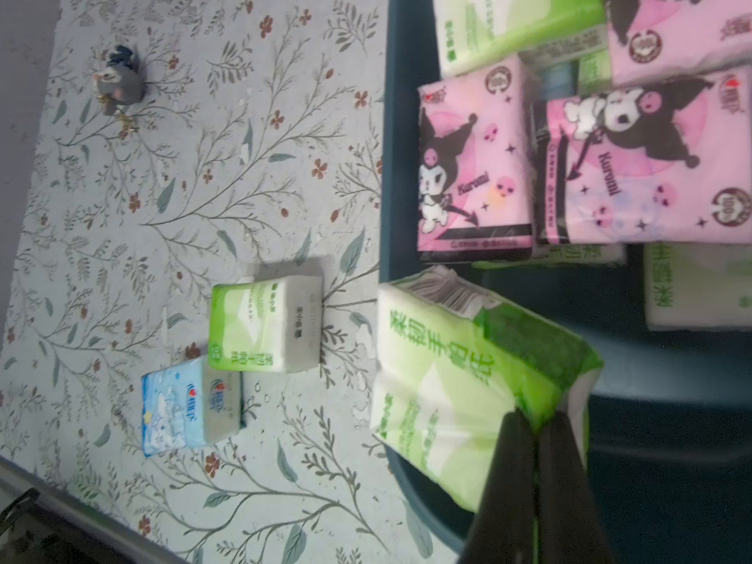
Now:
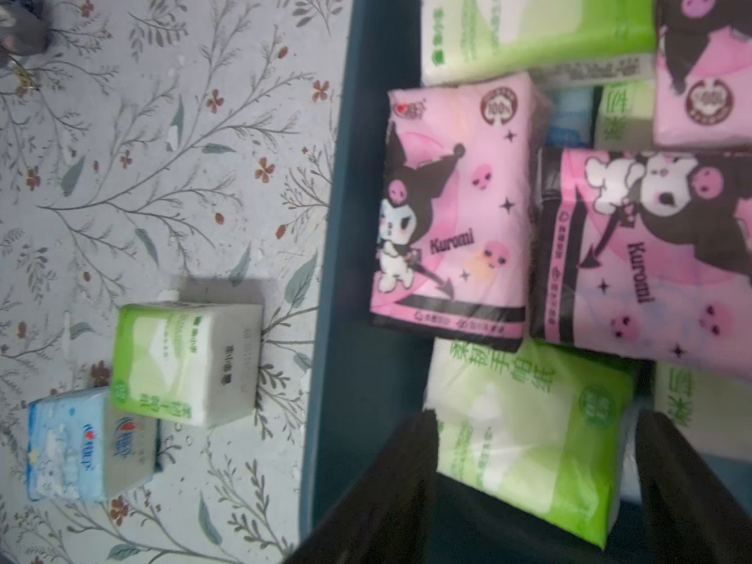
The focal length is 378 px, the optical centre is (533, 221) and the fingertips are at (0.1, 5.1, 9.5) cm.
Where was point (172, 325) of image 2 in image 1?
[255, 292]
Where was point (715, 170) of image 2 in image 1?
[655, 92]
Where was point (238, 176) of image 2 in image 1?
[298, 176]
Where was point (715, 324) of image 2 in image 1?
[664, 198]
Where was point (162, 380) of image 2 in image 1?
[248, 338]
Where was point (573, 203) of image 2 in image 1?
[559, 137]
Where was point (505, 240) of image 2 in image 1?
[511, 174]
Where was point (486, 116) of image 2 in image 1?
[489, 88]
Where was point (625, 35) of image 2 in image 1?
[582, 13]
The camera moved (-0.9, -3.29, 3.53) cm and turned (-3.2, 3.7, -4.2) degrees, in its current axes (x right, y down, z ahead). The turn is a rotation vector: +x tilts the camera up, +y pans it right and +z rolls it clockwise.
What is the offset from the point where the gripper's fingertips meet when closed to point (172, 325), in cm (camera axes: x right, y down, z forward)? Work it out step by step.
In image 1: (255, 292)
Lens distortion: small
Corrected for the turn = (255, 292) rotated by (3.2, -3.7, 4.2) degrees = (214, 251)
Parallax in y = 251 - 325 = -74 px
Pixels from centre = 251 - 221 = 30 px
Depth = (focal length · move down - pixels from centre · move ahead) / parallax = (378 · (-3.29) - 30 · 3.53) / (-74) = (-1243.62 - 105.9) / (-74) = -1349.52 / (-74) = 18.2 cm
Right of the camera ≈ -17.4 cm
Down from the camera ≈ 4.7 cm
Offset = (right, down, depth) - fingertips = (-17.4, 4.7, 18.2) - (0.1, 5.1, 9.5) = (-17.5, -0.4, 8.7) cm
Would closing now pinch that exact spot? no
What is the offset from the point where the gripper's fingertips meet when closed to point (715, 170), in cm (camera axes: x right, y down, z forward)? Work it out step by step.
In image 1: (655, 92)
Lens distortion: small, but non-square pixels can throw off triangulation
Depth ≈ 9.1 cm
Right of the camera = (x - centre x) · depth / focal length = (715 - 533) · 9.1 / 378 = 4.4 cm
Down from the camera = (y - centre y) · depth / focal length = (170 - 221) · 9.1 / 378 = -1.2 cm
Offset = (right, down, depth) - fingertips = (4.4, -1.2, 9.1) - (0.1, 5.1, 9.5) = (4.3, -6.3, -0.4) cm
Would closing now pinch that exact spot? no
